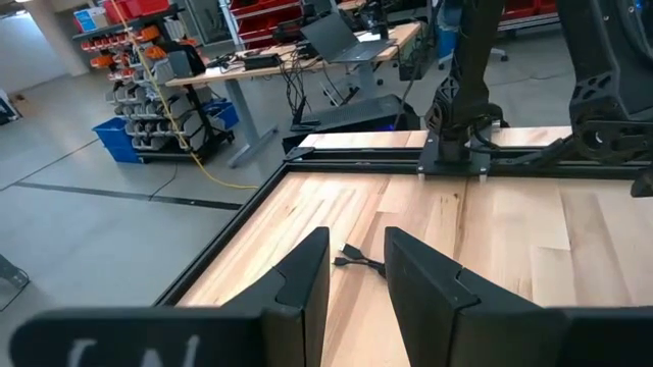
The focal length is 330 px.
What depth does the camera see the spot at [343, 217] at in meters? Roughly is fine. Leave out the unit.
0.6

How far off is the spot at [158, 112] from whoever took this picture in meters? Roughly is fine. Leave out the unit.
2.9

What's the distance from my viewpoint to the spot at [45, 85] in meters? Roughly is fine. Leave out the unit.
5.6

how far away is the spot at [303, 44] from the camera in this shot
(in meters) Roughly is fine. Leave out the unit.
2.2

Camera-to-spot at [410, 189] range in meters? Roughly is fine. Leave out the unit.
0.6

